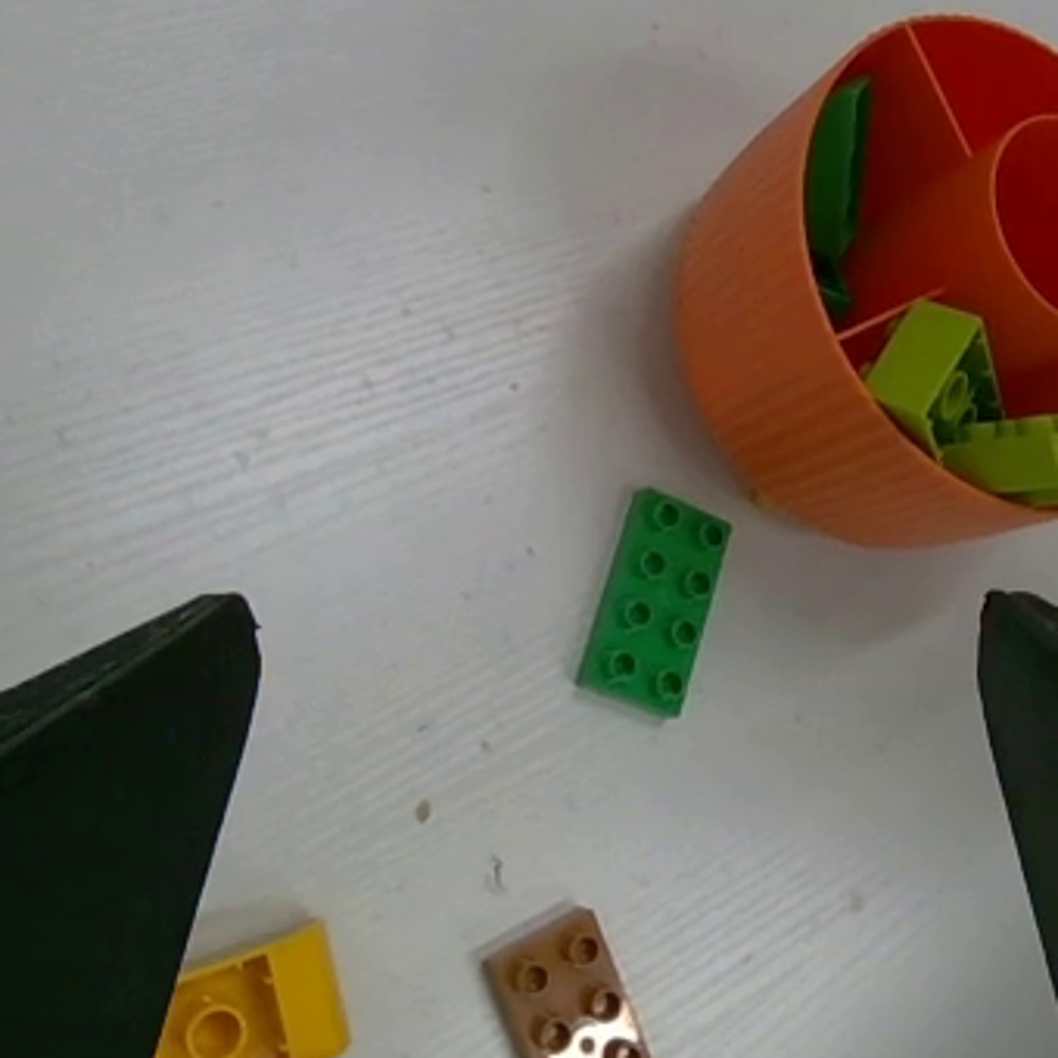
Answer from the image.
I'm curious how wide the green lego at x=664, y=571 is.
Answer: I'd put it at 3.3 centimeters.
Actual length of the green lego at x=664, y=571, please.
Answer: My estimate is 6.3 centimeters.
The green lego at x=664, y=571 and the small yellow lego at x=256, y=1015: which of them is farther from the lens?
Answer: The green lego is further.
